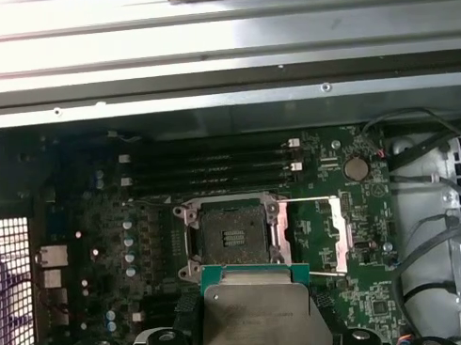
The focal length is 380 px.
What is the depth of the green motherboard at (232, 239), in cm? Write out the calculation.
Physical size ≈ 28.4 cm
Edge pixels: (68, 248), (394, 232)
Size in pixels = √((394 − 68)² + (248 − 232)²) = 326 px
Depth = focal length × physical size / size in pixels = 380 × 28.4 / 326 = 33.1 cm
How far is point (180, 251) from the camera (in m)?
0.33
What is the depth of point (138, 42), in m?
0.37
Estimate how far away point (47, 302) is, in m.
0.31
